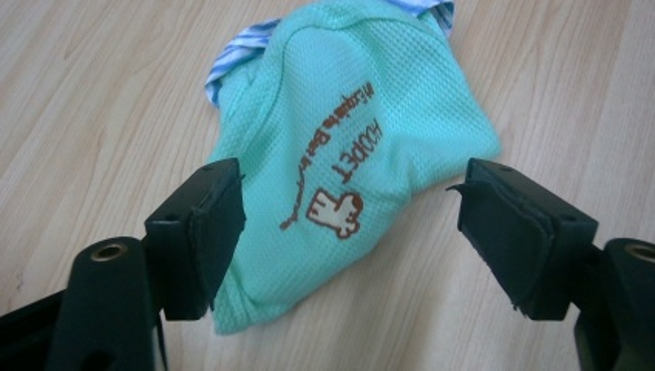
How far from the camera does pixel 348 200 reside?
0.14 meters

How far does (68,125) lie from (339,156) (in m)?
0.20

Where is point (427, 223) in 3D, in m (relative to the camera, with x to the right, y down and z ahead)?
(0.051, 0.019, 0.169)

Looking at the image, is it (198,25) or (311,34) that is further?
(198,25)

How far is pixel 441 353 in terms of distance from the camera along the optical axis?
153 mm

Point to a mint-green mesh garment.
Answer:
(363, 146)

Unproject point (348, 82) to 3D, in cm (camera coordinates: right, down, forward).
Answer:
(1.1, -4.8, 15.8)

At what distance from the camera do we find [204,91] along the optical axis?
213mm

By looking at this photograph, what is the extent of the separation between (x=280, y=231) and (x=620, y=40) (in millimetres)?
203

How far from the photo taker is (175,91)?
0.22 metres

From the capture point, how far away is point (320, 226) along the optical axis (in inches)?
5.77

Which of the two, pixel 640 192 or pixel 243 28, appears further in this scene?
pixel 243 28

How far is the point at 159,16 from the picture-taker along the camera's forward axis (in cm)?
23.5

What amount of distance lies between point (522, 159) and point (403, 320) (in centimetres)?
10.0

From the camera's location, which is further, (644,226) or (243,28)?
(243,28)

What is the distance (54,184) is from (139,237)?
0.07m

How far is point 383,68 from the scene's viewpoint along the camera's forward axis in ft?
0.56

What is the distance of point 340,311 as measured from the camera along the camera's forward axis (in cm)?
16.5
